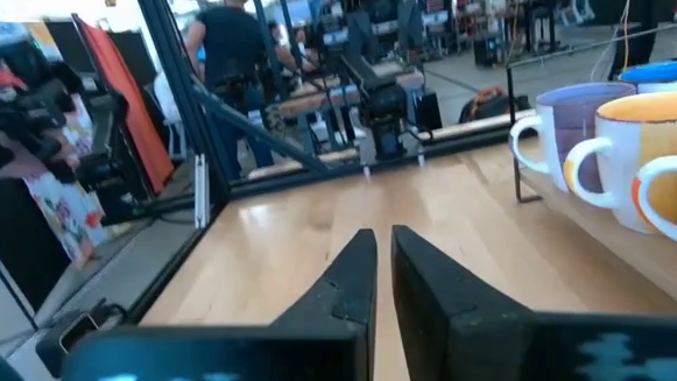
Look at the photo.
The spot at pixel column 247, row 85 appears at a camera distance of 210 centimeters.
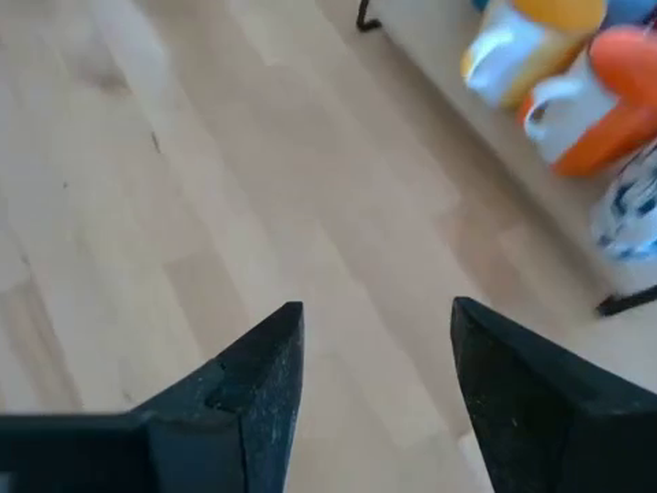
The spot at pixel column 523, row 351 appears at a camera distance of 8 centimeters.
